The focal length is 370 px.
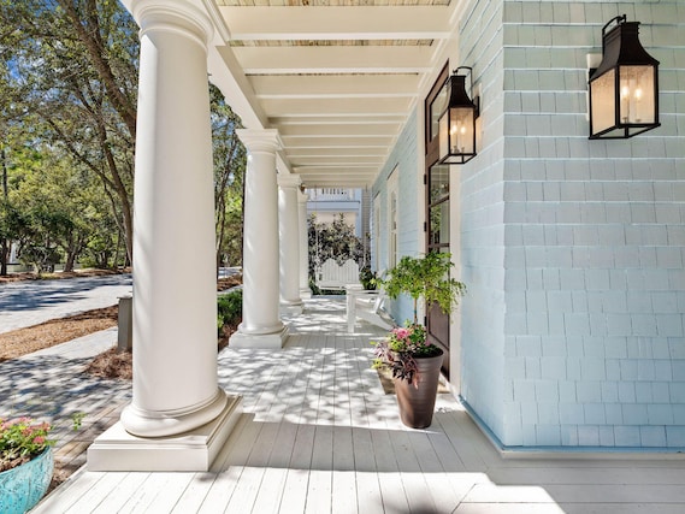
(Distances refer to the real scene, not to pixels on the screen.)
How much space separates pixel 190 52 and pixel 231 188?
27.0ft

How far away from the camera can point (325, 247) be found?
50.5 ft

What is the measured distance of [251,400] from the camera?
3048 mm

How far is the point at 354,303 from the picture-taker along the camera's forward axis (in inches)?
226

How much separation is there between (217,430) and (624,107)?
113 inches

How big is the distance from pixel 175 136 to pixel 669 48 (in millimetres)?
2961

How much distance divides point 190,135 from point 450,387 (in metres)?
2.78

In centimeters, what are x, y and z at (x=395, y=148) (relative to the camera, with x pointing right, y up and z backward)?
(89, 183, -623)

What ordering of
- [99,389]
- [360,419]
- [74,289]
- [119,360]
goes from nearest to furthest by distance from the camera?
[360,419] < [99,389] < [119,360] < [74,289]

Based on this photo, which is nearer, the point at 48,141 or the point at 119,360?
the point at 119,360

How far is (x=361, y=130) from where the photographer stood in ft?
18.5

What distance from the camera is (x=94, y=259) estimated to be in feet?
99.4

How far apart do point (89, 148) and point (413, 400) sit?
7.38 m

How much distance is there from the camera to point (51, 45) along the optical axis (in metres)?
4.84

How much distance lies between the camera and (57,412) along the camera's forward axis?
2.94 metres

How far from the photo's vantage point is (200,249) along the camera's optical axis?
2.22 meters

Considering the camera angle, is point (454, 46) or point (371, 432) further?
point (454, 46)

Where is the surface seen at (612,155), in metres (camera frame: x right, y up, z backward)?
(1.60, 0.60, -2.19)

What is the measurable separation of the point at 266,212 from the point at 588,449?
402cm

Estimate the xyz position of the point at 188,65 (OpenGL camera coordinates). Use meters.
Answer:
(-0.92, 1.15, -2.19)

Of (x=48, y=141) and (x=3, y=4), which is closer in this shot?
(x=3, y=4)

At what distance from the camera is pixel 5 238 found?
18.7 m

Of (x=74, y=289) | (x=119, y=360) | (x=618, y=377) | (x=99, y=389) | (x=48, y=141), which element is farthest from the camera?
(x=74, y=289)
